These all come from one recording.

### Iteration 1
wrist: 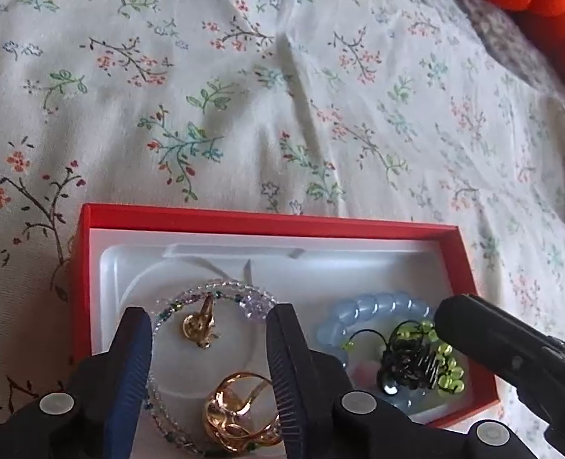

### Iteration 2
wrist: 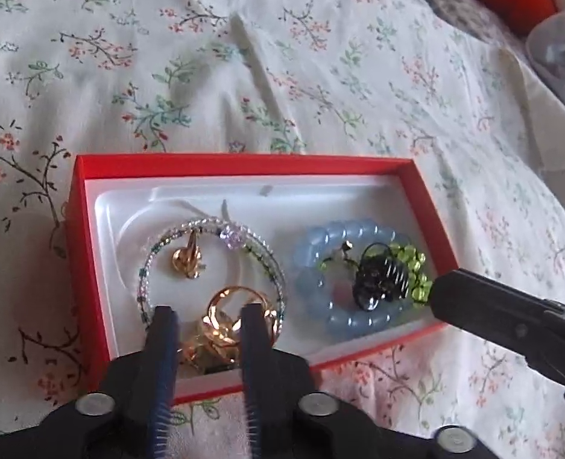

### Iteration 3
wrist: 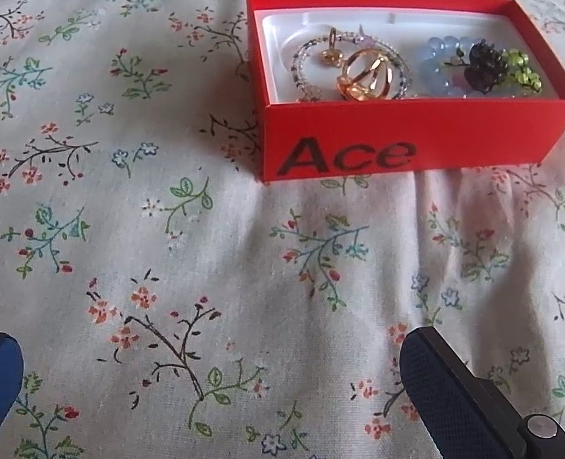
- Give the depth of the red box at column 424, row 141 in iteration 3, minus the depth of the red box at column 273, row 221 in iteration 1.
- 5.1 centimeters
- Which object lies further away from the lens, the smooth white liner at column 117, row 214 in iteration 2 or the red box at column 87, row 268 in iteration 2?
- The smooth white liner
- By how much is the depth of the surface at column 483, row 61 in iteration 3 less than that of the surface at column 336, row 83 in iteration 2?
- 15.9 centimeters
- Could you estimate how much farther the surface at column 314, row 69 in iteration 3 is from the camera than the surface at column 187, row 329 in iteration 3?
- 4.1 centimeters
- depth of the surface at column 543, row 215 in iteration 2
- 43.9 centimeters
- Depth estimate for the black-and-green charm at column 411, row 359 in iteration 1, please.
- 16.8 centimeters
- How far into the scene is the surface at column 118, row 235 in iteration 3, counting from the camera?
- 19.8 centimeters
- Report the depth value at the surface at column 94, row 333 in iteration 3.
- 17.4 centimeters
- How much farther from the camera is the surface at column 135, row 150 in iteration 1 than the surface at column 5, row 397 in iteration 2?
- 6.8 centimeters
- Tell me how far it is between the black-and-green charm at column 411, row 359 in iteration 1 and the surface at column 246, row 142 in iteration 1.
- 14.8 centimeters
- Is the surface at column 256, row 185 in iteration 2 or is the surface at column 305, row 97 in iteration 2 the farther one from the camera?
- The surface at column 305, row 97 in iteration 2
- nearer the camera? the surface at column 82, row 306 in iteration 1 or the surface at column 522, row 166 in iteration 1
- The surface at column 82, row 306 in iteration 1
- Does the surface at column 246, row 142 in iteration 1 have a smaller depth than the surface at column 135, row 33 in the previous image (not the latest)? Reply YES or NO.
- YES
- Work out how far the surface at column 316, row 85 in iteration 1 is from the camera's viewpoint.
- 31.8 centimeters
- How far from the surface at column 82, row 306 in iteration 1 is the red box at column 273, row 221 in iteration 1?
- 7.6 centimeters
